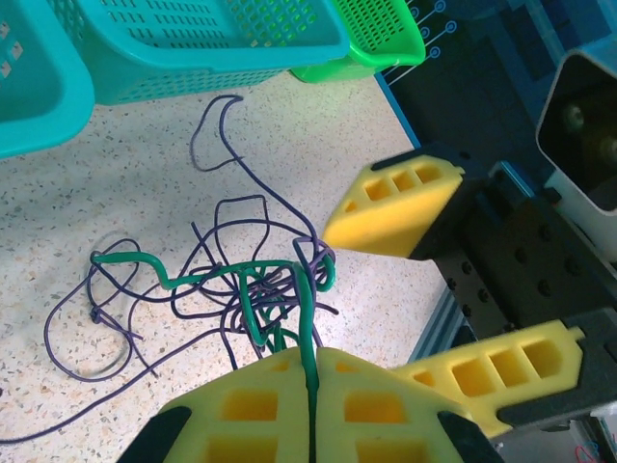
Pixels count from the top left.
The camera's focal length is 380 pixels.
distance from camera to the speckled table located at (117, 193)? Use centimetres.
Answer: Approx. 27.1 centimeters.
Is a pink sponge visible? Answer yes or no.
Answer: No.
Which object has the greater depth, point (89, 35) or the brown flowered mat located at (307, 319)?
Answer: I can't see the brown flowered mat here.
